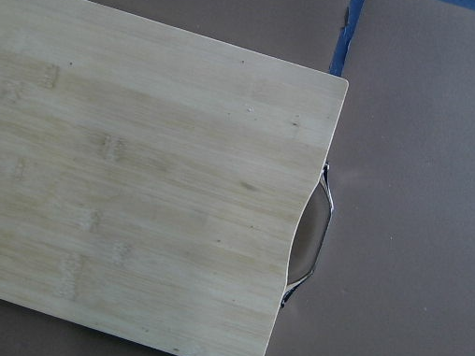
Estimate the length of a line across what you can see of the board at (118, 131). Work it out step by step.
True span ≈ 24.1 cm
Opposite edges: (62, 316), (152, 22)
Span in pixels = √((152 − 62)² + (316 − 22)²) = 307 px
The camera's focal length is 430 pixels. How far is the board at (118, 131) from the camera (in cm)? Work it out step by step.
Depth = focal length × true span ÷ span in pixels = 430 × 24.1 ÷ 307 = 33.8 cm
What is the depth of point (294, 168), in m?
0.33
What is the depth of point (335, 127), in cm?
33.2
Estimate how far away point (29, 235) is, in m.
0.34
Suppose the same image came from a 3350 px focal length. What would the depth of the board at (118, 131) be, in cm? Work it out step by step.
Depth = focal length × true span ÷ span in pixels = 3350 × 24.1 ÷ 307 = 263.0 cm
